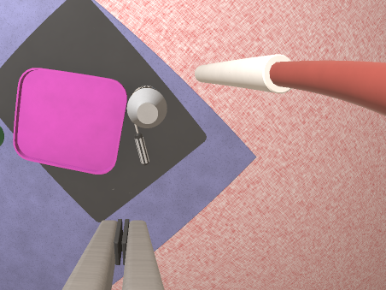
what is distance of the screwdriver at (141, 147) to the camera approximately 57 centimetres
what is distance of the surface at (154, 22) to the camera approximately 125 centimetres
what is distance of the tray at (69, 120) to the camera approximately 54 centimetres
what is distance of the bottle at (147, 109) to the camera approximately 37 centimetres
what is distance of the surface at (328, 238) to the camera approximately 183 centimetres
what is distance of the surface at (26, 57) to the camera approximately 49 centimetres
